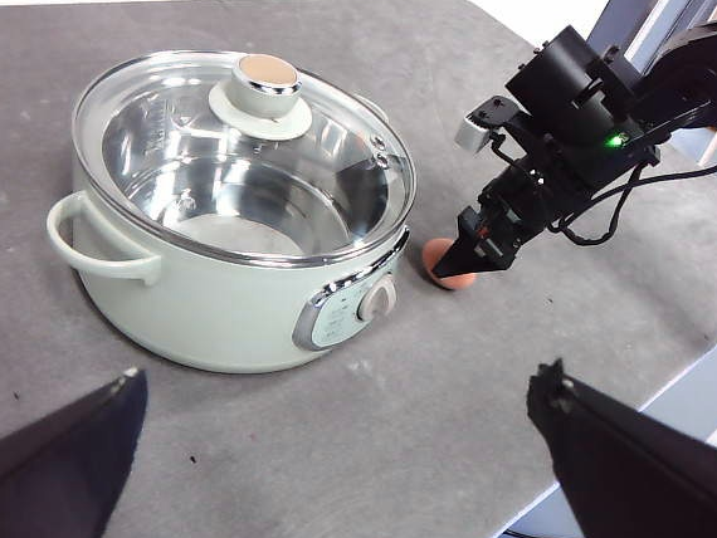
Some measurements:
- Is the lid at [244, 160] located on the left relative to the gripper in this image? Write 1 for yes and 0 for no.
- 1
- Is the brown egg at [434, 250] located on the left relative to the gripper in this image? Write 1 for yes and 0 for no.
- 0
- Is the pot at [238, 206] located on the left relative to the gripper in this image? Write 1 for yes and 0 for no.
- 1
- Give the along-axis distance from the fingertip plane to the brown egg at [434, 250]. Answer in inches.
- 17 in
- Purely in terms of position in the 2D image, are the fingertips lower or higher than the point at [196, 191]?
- lower
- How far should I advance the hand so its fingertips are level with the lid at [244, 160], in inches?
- 16 in
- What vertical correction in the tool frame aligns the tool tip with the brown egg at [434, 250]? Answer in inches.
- 4 in down
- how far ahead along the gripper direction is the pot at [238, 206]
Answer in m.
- 0.41 m
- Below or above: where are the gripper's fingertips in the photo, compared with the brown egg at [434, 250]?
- below
